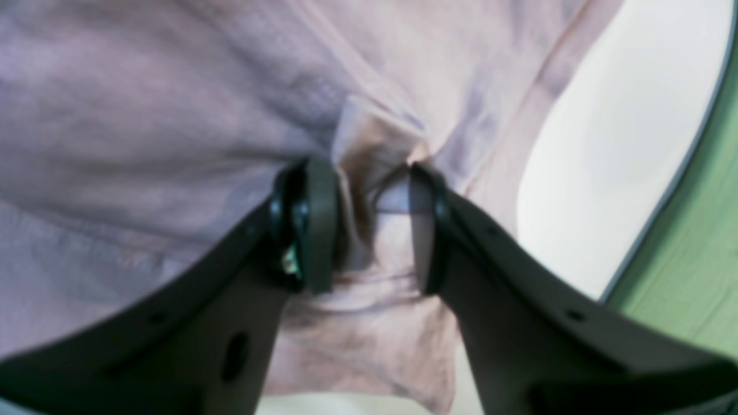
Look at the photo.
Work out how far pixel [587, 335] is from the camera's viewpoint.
4.9 centimetres
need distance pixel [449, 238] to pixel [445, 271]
1.1 centimetres
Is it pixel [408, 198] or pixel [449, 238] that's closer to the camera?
Pixel [449, 238]
